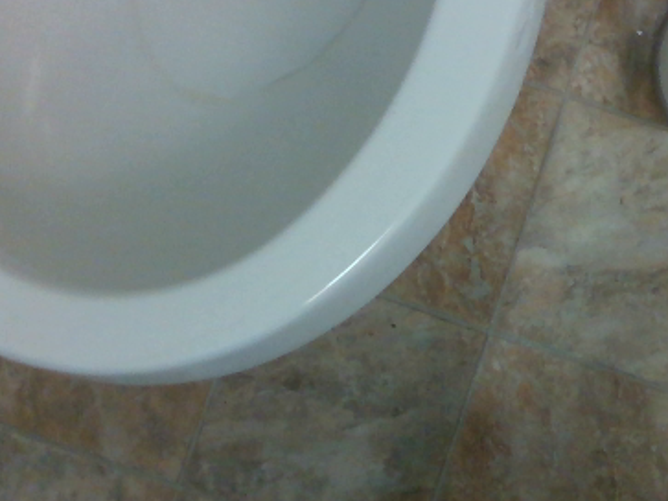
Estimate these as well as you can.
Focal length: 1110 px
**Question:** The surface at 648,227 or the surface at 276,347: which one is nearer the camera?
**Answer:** Comparing the surface at 648,227 and the surface at 276,347, the smaller distance from the camera belongs to the surface at 276,347.

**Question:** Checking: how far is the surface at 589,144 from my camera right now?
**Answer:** The photo places the surface at 589,144 at a depth of 34.8 in.

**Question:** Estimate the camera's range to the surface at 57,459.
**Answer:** The distance from the camera to the surface at 57,459 is 36.8 in.

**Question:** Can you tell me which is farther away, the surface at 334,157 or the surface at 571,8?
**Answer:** When the surface at 334,157 and the surface at 571,8 are compared by camera distance, the farther is the surface at 571,8.

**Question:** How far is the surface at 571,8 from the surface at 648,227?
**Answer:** The surface at 571,8 and the surface at 648,227 are 7.4 in apart.

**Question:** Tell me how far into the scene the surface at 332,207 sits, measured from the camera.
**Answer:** The camera's distance to the surface at 332,207 comes out to 20.9 in.

